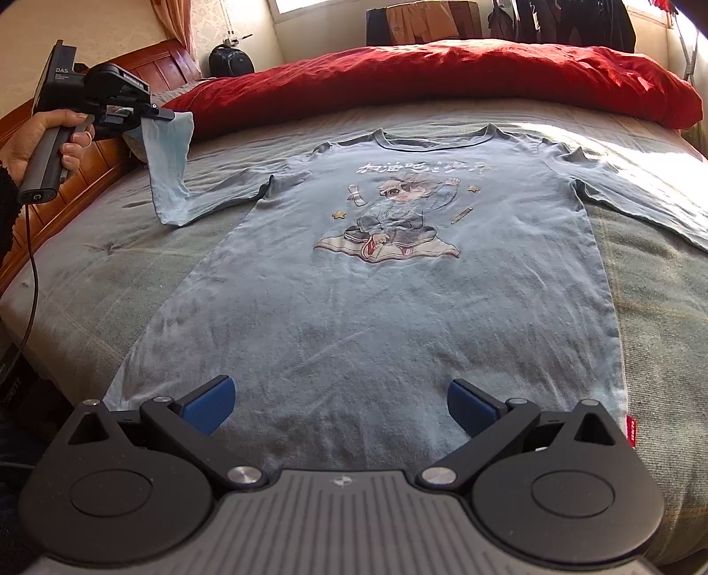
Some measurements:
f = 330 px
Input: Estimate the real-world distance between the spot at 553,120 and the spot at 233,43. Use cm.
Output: 217 centimeters
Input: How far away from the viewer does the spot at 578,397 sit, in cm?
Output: 15 centimeters
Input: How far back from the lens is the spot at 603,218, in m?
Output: 0.23 meters
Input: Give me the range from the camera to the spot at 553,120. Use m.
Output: 0.45 meters
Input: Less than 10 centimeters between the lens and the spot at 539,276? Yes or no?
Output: No
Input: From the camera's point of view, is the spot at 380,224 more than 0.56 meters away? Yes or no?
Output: No
